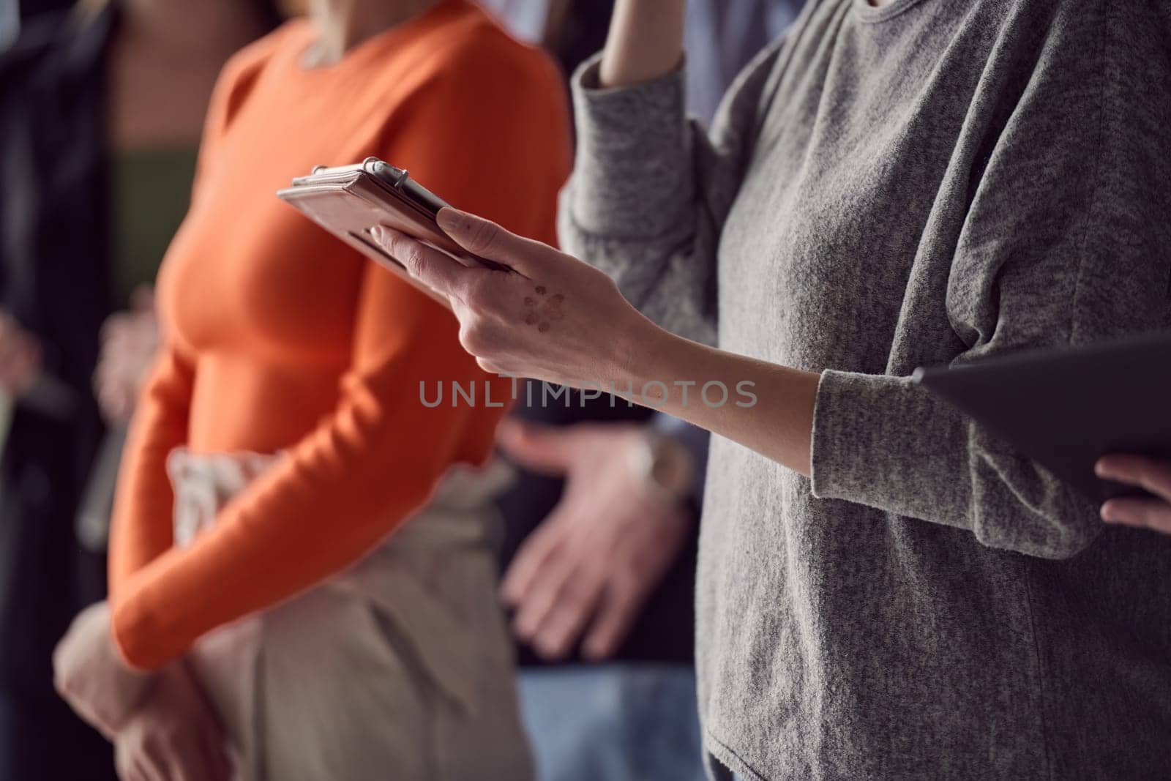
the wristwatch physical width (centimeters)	3.4
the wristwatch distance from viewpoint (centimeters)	104.0
